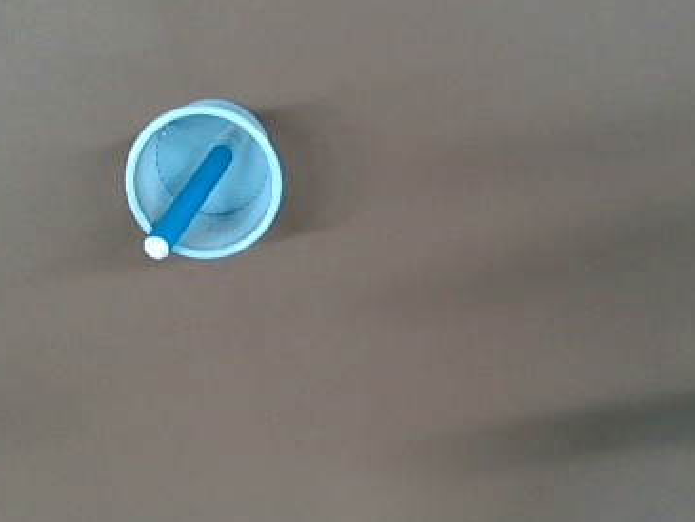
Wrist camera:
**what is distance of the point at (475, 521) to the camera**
Approximately 0.625 metres.

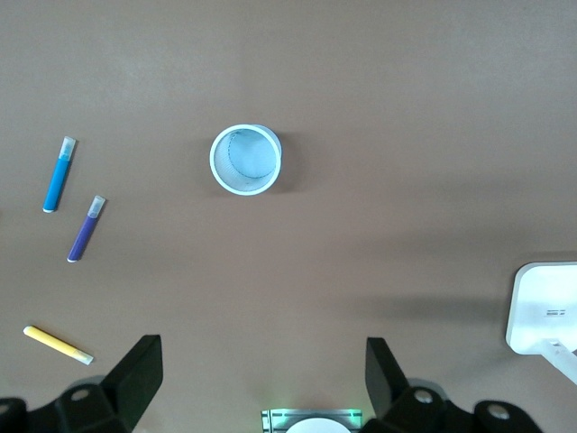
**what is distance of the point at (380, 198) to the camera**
Approximately 0.547 metres.

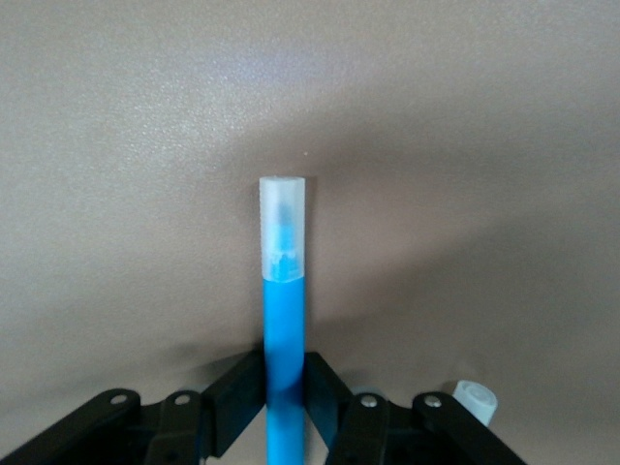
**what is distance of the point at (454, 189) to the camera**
Approximately 0.134 metres.

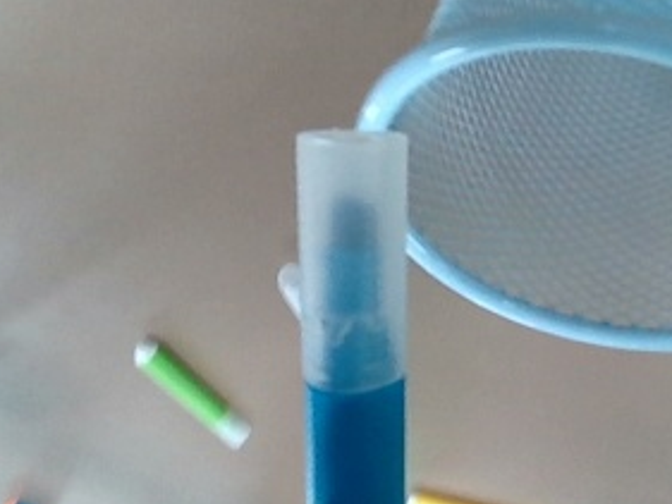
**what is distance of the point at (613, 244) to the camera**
Approximately 0.192 metres.

